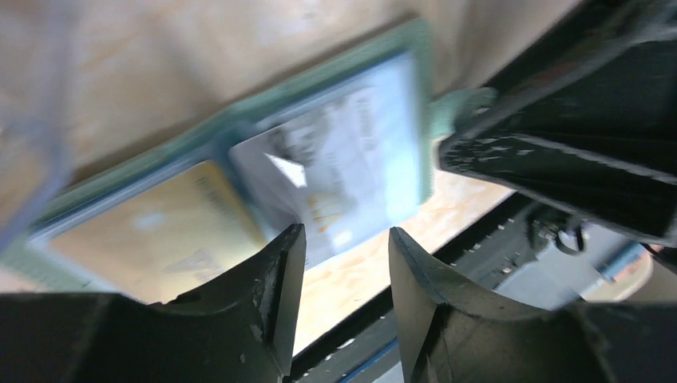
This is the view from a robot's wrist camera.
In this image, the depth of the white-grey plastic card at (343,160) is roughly 13.9cm.
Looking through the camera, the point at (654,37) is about 7.6cm away.
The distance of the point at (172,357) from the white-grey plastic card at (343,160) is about 10.2cm.
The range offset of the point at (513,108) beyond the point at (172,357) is 6.7cm.
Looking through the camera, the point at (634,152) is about 9.9cm away.
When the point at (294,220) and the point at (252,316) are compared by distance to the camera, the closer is the point at (252,316).
